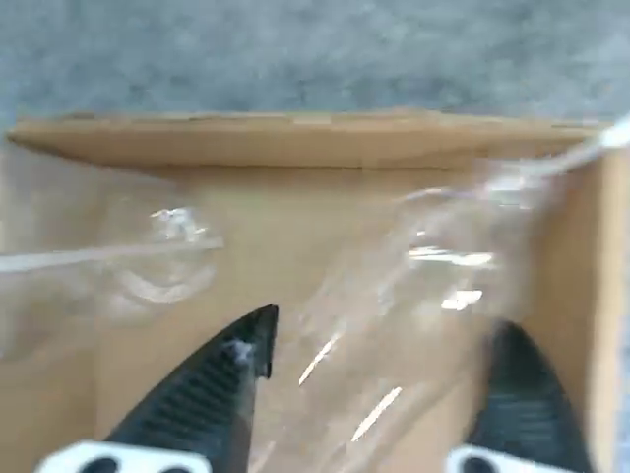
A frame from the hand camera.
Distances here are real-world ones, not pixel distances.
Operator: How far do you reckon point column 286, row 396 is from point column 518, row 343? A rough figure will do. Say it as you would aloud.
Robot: Seven centimetres.
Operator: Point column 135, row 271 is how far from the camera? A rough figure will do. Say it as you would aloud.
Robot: Fifteen centimetres.
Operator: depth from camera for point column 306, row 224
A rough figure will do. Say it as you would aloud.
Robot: Fourteen centimetres.
